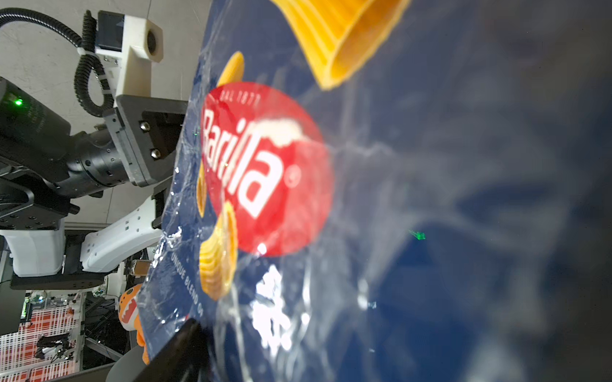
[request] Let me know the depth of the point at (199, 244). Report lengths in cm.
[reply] 8.7
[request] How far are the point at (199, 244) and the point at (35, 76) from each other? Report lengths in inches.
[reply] 24.9
